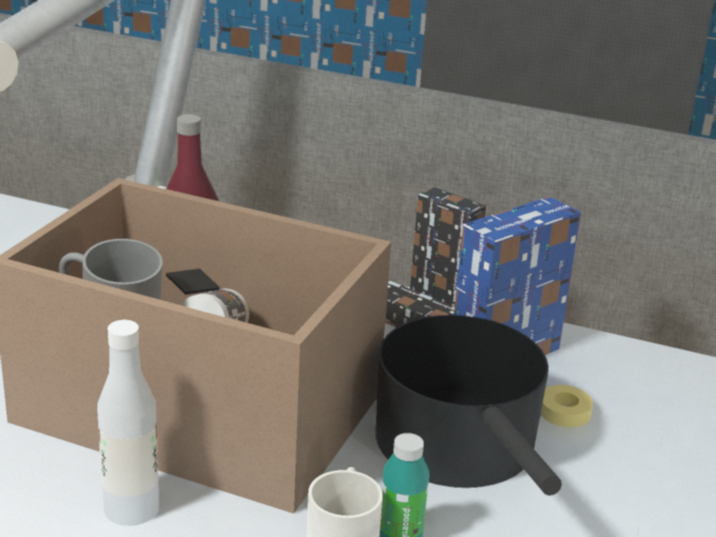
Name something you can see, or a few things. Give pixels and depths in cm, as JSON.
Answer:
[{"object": "tile", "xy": [192, 281], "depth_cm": 145.5}, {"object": "bottle", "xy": [404, 490], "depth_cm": 122.8}]

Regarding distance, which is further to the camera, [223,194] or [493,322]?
[223,194]

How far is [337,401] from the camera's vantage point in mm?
1364

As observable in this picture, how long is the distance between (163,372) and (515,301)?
48.3 centimetres

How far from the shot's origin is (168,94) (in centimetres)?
165.6

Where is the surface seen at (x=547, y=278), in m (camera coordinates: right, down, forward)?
(0.248, 0.013, 1.555)

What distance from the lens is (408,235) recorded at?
1980mm

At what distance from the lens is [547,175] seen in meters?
1.845

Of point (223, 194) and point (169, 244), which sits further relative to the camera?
point (223, 194)

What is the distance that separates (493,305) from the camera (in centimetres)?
150.4

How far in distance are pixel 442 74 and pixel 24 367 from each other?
2.052 m

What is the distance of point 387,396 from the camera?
1.367 meters

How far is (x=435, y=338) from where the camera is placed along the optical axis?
149.0cm

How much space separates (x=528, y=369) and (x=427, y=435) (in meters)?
0.184

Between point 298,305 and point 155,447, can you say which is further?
point 298,305

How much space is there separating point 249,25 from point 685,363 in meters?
2.655

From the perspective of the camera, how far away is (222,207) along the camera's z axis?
147.6 centimetres

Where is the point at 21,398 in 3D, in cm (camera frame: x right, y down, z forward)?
(-39.6, 15.4, 139.8)
